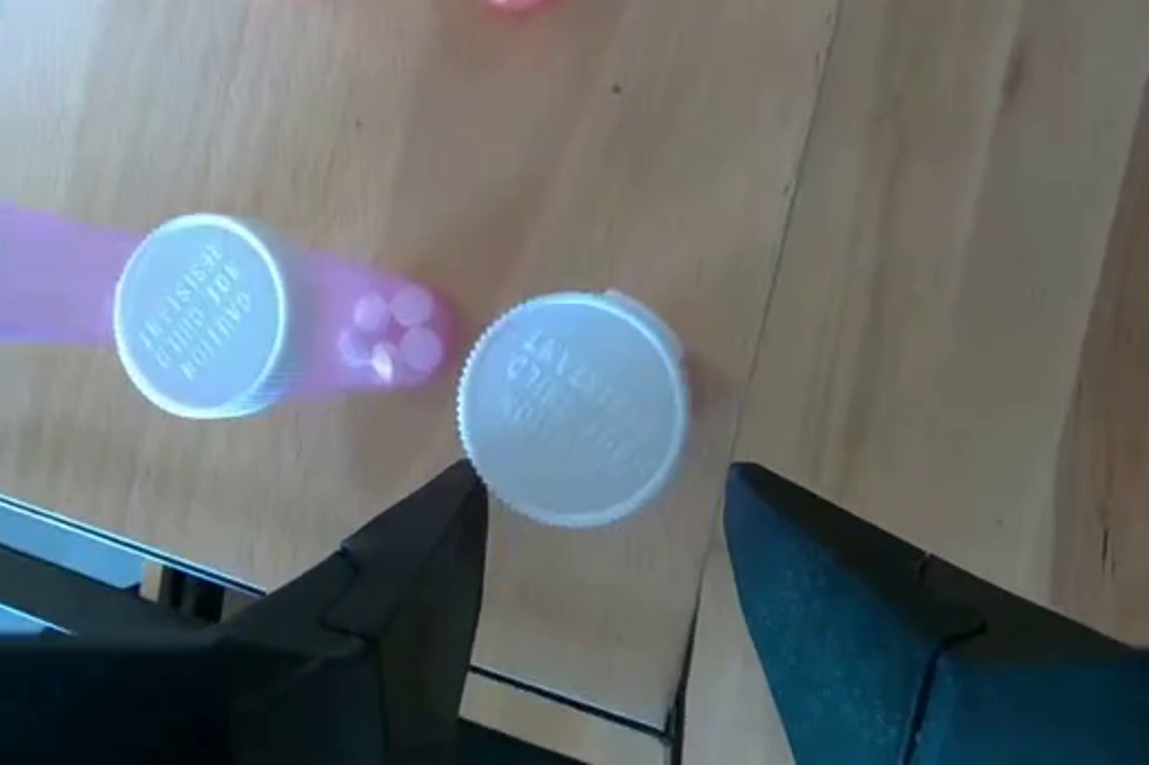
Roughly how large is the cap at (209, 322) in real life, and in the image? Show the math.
Physical span ≈ 2.6 cm
Edges: (209, 216), (209, 417)
Apparent span = 417 - 216 = 201 px
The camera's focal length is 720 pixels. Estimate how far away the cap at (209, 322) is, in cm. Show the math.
Distance = focal length * physical span / apparent span = 720 * 2.6 / 201 = 9.3 cm
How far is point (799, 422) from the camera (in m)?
0.271
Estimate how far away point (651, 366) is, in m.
0.086
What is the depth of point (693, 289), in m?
0.137
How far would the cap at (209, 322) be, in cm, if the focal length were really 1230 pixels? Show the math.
Distance = focal length * physical span / apparent span = 1230 * 2.6 / 201 = 15.9 cm
